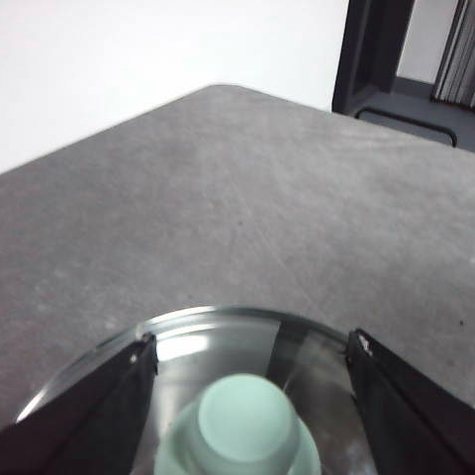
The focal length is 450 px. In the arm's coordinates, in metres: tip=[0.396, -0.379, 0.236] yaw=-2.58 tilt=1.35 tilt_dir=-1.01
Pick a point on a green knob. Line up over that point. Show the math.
Green knob: at (246, 426)
Going straight down, the gripper lands at: (256, 381)
Gap right in the picture ≈ -0.003 m
Gap up in the picture ≈ -0.014 m
Picture right, in the arm's axes = (cos(yaw), sin(yaw)) = (cos(-2.58), sin(-2.58)) = (-0.846, -0.533)
Picture up, in the arm's axes = (-sin(yaw), cos(yaw)) = (0.533, -0.846)
Move = gap right · picture right + gap up · picture up = -0.003 · (-0.846, -0.533) + (-0.014) · (0.533, -0.846) = (-0.005, 0.013) m
New position = tip + move = (0.396, -0.379) + (-0.005, 0.013) = (0.391, -0.366) m
Length of the move = √((-0.005)² + 0.013²) = 0.014 m
Lined up before the move (within 0.02 m)? 0.014 < 0.02, so yes
